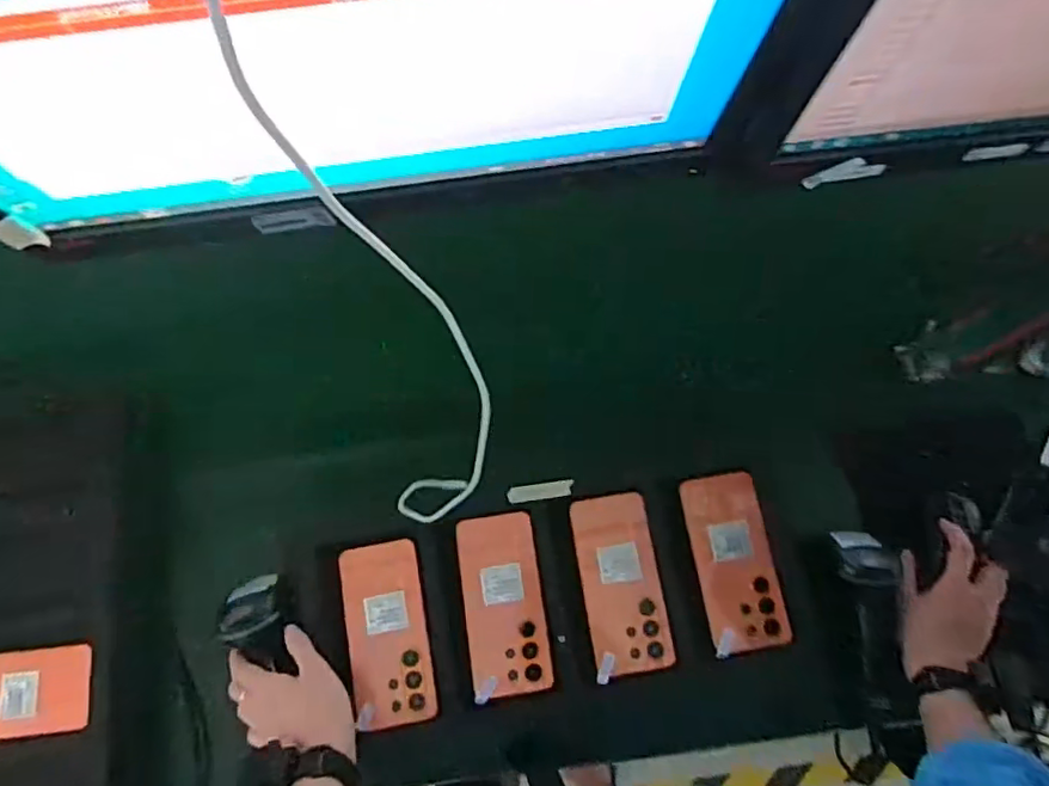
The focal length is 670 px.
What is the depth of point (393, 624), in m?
0.653
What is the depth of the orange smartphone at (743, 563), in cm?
66.4
